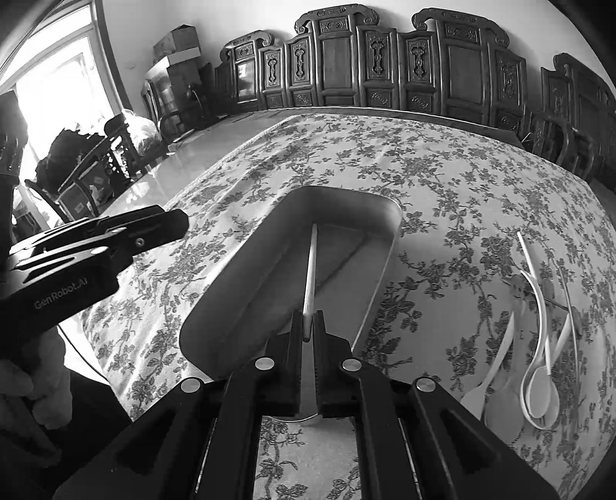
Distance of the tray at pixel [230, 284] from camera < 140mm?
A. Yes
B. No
B
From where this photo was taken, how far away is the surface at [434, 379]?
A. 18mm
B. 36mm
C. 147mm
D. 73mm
C
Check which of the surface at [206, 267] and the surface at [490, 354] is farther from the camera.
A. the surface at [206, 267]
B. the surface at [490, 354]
A
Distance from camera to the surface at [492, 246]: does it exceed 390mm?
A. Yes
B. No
B
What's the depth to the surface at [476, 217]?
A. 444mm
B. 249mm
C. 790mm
B
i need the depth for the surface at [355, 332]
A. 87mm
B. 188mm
B
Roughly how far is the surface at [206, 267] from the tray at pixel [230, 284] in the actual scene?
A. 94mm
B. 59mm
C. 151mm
A
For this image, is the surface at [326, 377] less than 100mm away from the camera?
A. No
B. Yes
B
